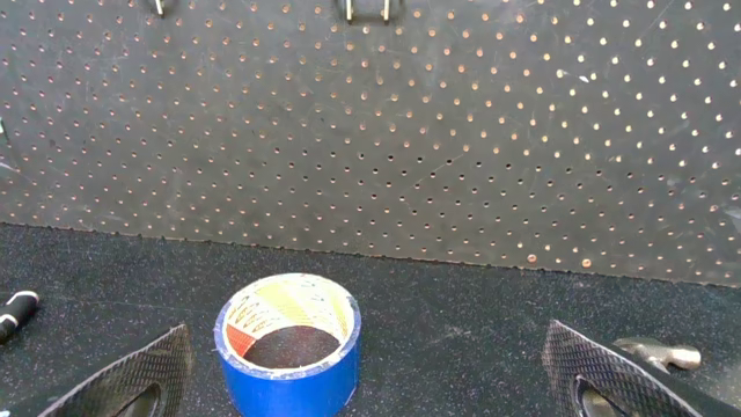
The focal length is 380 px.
Operator: Which direction, left or right, do you sweep the tape roll @ (286, 301) to get it closer to the gripper, as the camera sees it?
Robot: right
Operator: From the camera's view, is it false that the tape roll @ (286, 301) is to the right of the gripper?
Robot: yes
